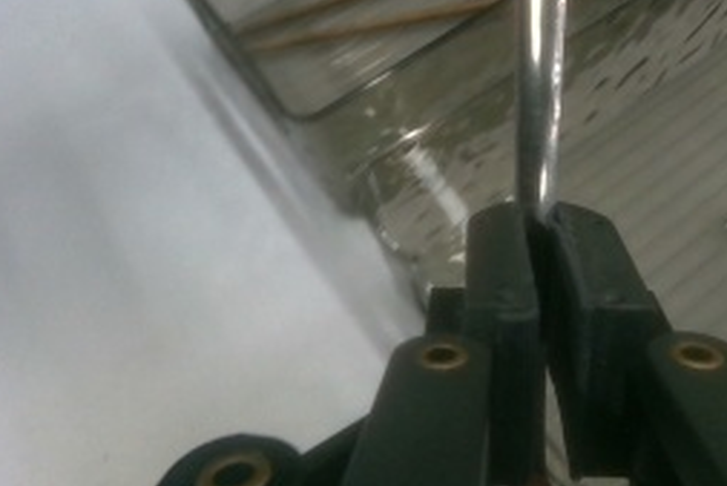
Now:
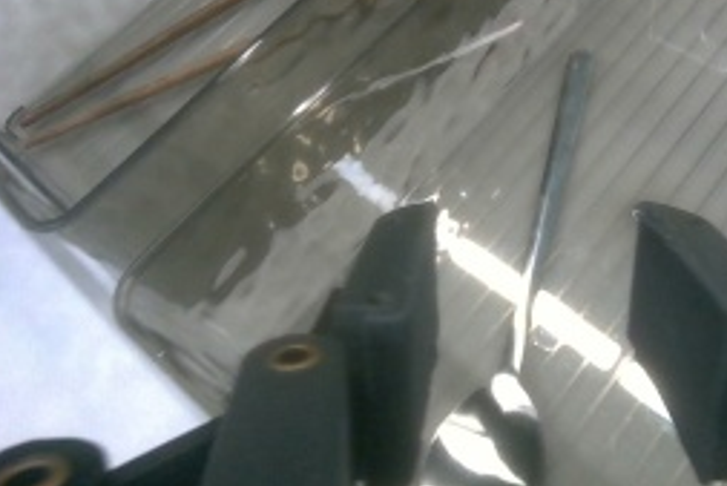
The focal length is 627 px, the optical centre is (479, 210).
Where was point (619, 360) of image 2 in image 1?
hidden
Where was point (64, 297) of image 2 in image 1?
[244, 183]
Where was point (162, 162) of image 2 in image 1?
[387, 93]
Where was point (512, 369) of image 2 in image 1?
hidden
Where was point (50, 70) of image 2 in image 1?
out of view
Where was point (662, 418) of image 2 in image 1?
hidden
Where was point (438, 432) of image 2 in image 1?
hidden
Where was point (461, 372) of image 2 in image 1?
hidden
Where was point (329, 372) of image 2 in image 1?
on the gripper
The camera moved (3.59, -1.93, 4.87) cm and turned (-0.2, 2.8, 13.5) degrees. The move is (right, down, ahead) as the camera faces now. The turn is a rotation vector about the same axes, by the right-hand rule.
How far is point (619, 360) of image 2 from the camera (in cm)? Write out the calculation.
In image 1: hidden, so can't triangulate
Depth ≈ 20.3 cm
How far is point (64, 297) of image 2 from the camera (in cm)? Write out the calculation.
In image 1: (244, 183)
Lens distortion: small
With the camera's turn undone = (244, 183) rotated by (0.2, -2.8, -13.5) degrees = (209, 241)
Parallax in x = 209 - 64 = 145 px
Pixels from centre = 209 - 479 = -270 px
Depth = (focal length · move right - pixels from centre · move ahead) / parallax = (627 · 3.59 - (-270) · 4.87) / 145 = (2250.93 - (-1314.9)) / 145 = 3565.83 / 145 = 24.6 cm
